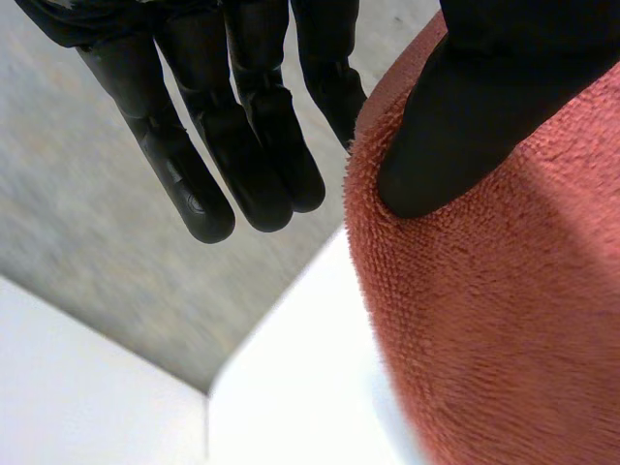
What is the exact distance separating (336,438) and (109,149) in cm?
46.9

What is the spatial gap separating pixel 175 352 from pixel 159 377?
5.1 cm

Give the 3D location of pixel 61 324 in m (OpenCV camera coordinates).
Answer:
(-0.342, 0.121, 0.516)

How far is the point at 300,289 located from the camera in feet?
1.977

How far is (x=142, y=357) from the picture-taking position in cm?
60.1

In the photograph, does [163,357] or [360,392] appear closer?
[360,392]

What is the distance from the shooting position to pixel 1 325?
1.448 feet

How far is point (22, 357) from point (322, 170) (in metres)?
0.462

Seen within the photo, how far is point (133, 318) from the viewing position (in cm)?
58.6

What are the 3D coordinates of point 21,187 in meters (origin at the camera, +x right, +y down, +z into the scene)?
(-0.392, -0.066, 0.510)

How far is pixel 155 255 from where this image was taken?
1.885 feet

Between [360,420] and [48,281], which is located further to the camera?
[48,281]

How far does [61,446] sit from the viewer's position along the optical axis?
0.366 meters

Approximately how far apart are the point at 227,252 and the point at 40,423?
12.26 inches

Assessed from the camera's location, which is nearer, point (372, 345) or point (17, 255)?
point (372, 345)

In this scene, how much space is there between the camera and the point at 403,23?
0.601 meters

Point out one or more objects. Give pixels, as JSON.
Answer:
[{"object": "towel", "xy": [504, 321]}]

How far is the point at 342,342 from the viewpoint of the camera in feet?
1.365
